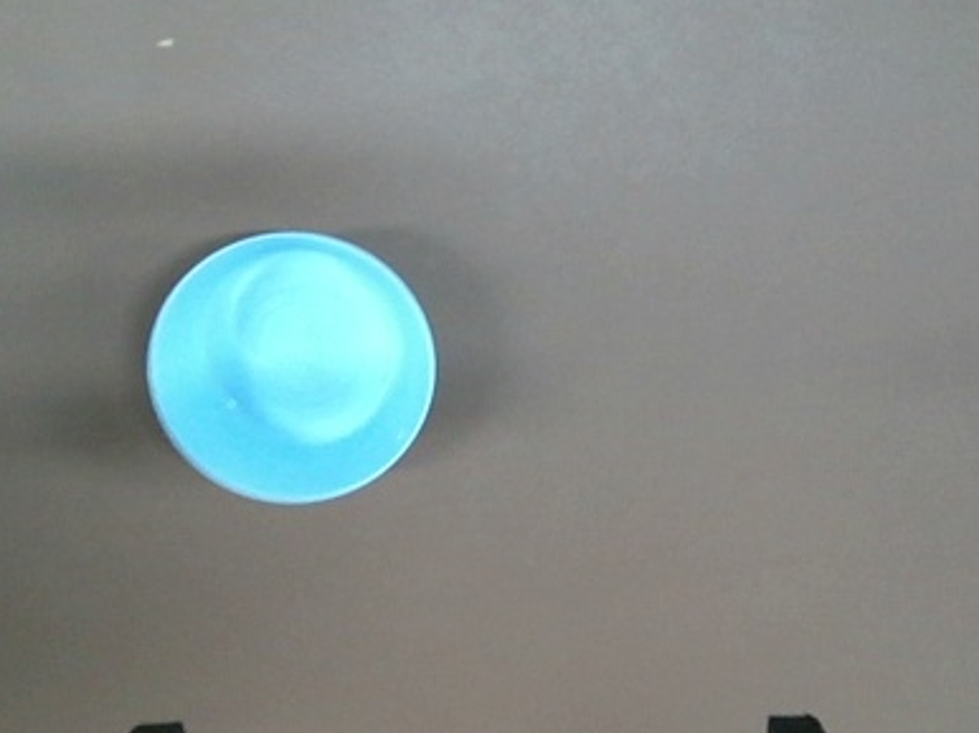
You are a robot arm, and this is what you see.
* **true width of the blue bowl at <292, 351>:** 0.122 m
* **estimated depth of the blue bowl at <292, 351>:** 0.445 m
